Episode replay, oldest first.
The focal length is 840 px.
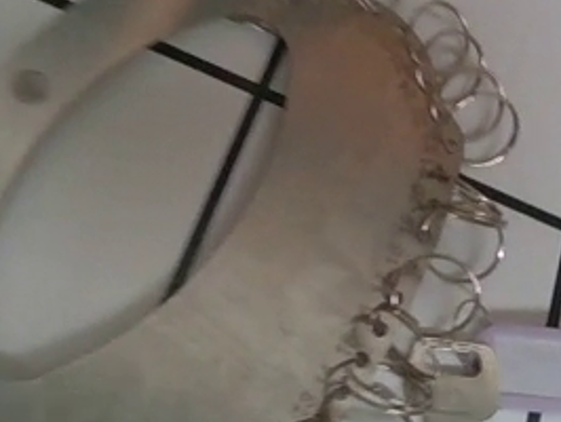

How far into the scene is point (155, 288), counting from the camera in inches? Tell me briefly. 8.3 inches from the camera.
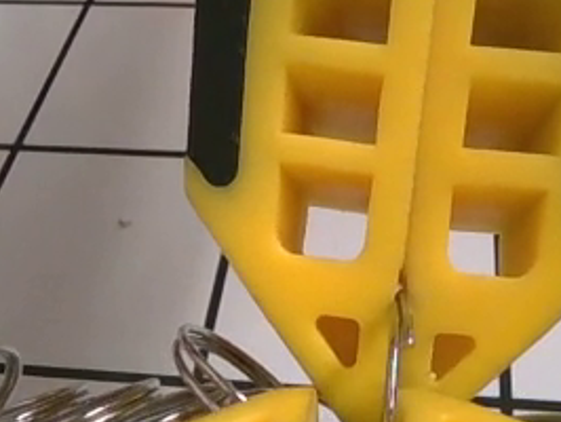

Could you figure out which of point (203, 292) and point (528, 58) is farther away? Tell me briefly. Probably point (203, 292).
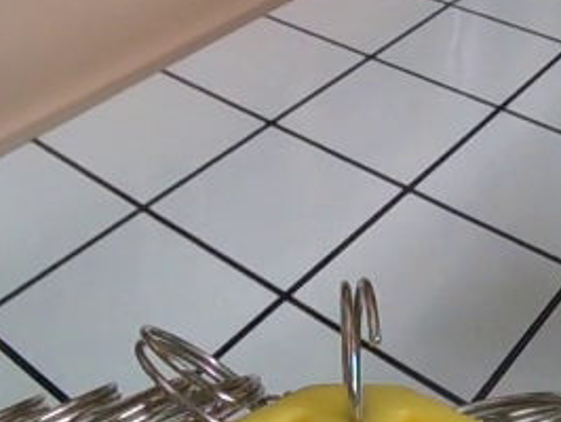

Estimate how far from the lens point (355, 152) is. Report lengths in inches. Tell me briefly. Close to 18.8 inches.
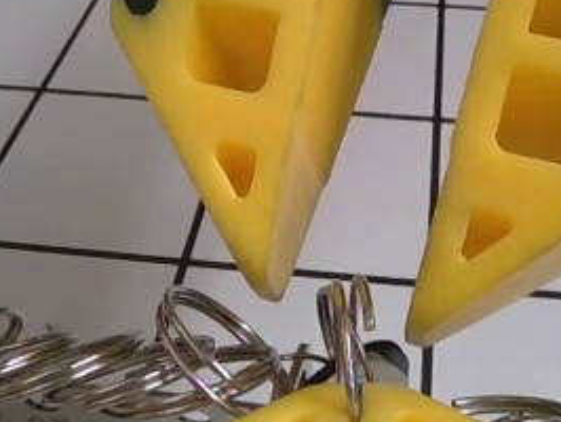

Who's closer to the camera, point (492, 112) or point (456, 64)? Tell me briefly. Point (492, 112) is the nearer one.
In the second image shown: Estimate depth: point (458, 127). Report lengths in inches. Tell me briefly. Roughly 3.5 inches.
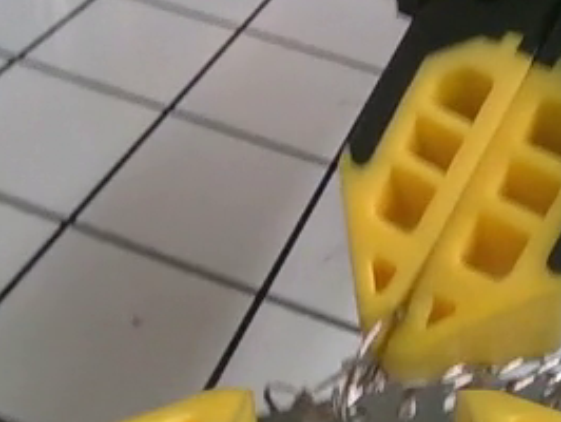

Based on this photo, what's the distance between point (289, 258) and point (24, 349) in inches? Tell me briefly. About 4.9 inches apart.
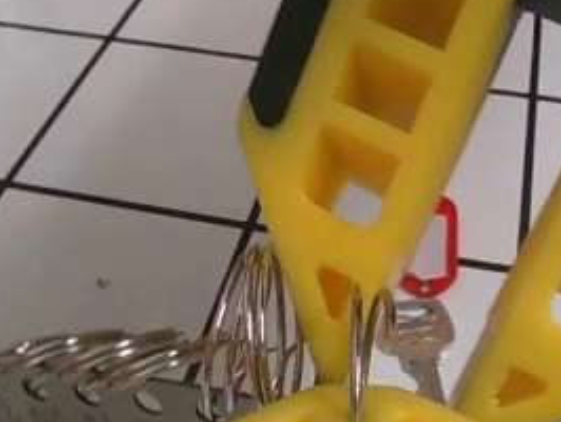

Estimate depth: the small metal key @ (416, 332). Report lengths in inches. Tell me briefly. 10.9 inches or so.
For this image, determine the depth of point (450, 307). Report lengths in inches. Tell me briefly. Roughly 11.2 inches.
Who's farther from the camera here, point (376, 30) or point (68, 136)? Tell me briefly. Point (68, 136).
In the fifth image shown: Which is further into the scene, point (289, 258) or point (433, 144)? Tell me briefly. It would be point (289, 258).
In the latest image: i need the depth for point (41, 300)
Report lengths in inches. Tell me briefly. Point (41, 300) sits about 11.7 inches away.
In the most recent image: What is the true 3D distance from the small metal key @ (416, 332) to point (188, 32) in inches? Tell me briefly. Estimated: 7.8 inches.
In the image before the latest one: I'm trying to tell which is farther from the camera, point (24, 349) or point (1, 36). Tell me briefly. It's point (1, 36).
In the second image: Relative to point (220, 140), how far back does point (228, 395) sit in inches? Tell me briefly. Around 7.2 inches deeper.
